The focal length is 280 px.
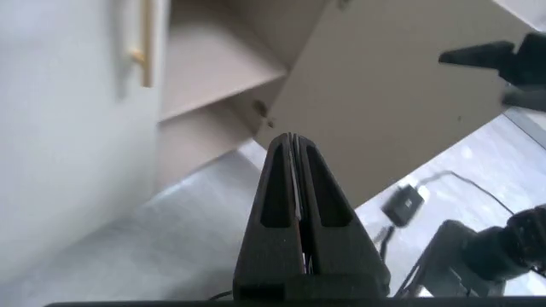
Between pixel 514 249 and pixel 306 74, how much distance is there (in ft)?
1.73

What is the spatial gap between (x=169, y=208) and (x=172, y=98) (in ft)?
1.37

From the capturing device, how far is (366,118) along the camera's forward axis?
0.65m

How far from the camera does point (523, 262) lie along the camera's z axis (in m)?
0.44

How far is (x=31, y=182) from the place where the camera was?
403 millimetres

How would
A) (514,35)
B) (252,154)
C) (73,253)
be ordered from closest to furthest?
1. (514,35)
2. (73,253)
3. (252,154)

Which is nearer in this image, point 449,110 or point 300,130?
point 449,110

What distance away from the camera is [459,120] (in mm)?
524

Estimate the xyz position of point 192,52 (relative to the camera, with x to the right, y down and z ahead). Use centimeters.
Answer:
(-17.1, -22.0, 58.0)

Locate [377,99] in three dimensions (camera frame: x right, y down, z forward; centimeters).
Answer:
(22.8, -12.6, 60.4)

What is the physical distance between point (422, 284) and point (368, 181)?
0.30 metres

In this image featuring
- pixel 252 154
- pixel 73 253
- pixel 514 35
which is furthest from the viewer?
pixel 252 154

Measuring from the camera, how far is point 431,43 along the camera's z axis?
1.612 feet

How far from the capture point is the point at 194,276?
754 mm

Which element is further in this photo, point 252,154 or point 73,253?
point 252,154

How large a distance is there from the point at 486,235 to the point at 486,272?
66 millimetres

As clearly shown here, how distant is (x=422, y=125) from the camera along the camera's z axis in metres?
0.58

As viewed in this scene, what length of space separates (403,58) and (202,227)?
680 mm

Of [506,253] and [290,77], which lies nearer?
[506,253]

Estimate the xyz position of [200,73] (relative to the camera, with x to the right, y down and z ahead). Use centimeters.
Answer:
(-14.6, -16.7, 55.6)

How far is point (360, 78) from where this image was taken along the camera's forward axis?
1.981 ft

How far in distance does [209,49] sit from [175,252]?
21.29 inches

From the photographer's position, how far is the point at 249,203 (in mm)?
924
